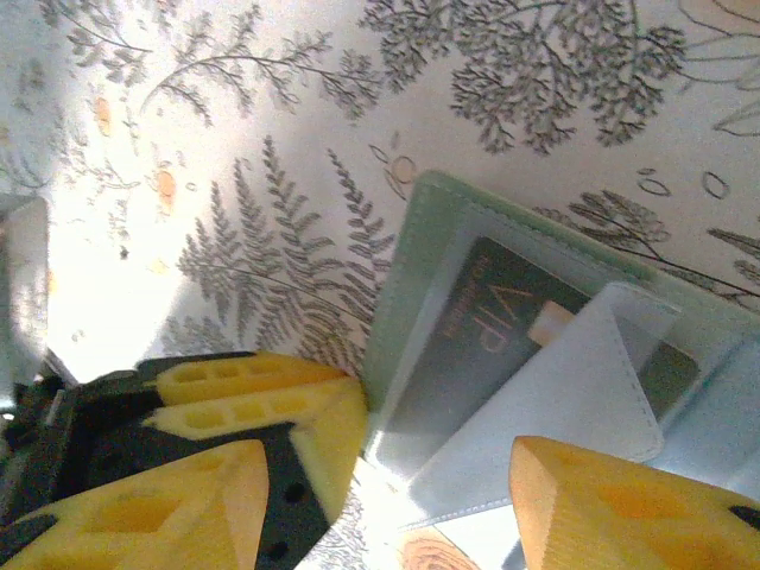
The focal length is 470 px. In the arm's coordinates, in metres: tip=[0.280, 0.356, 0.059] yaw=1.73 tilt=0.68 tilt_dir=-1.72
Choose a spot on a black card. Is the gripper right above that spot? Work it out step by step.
Black card: pixel (507, 308)
Spot straight below the gripper: (473, 391)
Gap right in the picture ≈ 0.008 m
Gap up in the picture ≈ 0.024 m
Picture right, in the arm's axes = (cos(yaw), sin(yaw)) = (cos(1.73), sin(1.73)) = (-0.159, 0.987)
Picture up, in the arm's axes = (-sin(yaw), cos(yaw)) = (-0.987, -0.159)
Move = gap right × picture right + gap up × picture up = 0.008 × (-0.159, 0.987) + 0.024 × (-0.987, -0.159) = (-0.025, 0.004) m
Target = tip + move = (0.280, 0.356) + (-0.025, 0.004) = (0.255, 0.360) m
Distance to move = √((-0.025)² + 0.004²) = 0.025 m
Lined up (within 0.02 m)? 0.025 ≥ 0.02, so no
